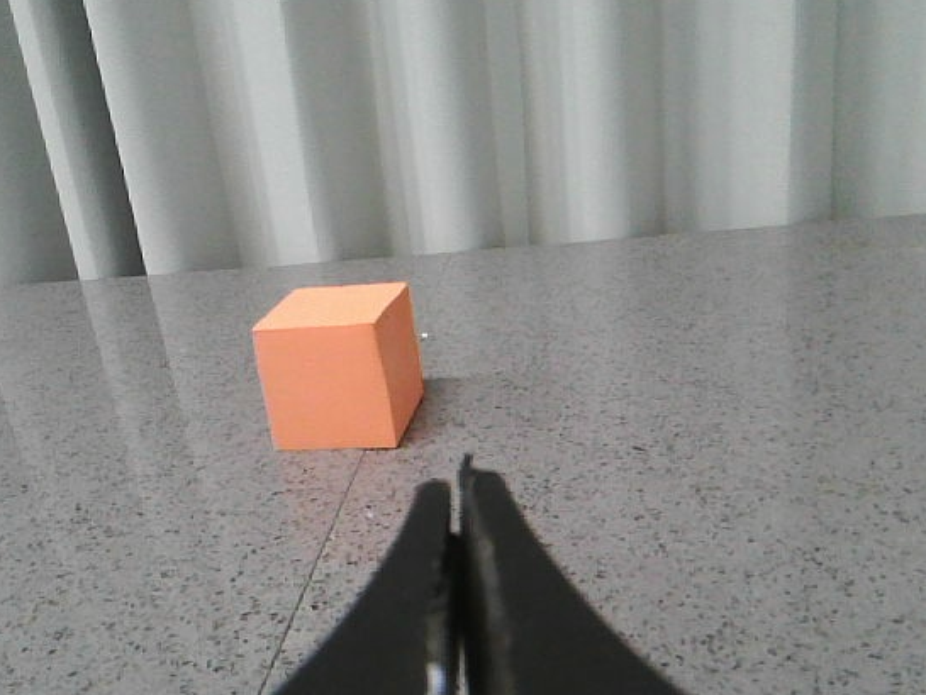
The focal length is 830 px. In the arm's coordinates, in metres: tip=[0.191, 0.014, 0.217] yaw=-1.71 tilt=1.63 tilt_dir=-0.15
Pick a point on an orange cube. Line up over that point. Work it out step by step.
Orange cube: at (336, 366)
Spot straight below the gripper: below the picture
Offset right in the picture ≈ -0.062 m
Offset up in the picture ≈ 0.250 m
Picture right, in the arm's axes = (cos(yaw), sin(yaw)) = (cos(-1.71), sin(-1.71)) = (-0.139, -0.990)
Picture up, in the arm's axes = (-sin(yaw), cos(yaw)) = (0.990, -0.139)
Move = offset right * picture right + offset up * picture up = -0.062 * (-0.139, -0.990) + 0.250 * (0.990, -0.139) = (0.256, 0.027) m
Goal = tip + move = (0.191, 0.014) + (0.256, 0.027) = (0.447, 0.041) m
Length of the move = sqrt(0.256^2 + 0.027^2) = 0.257 m
Lined up already (within 0.02 m)? 0.257 >= 0.02, so no
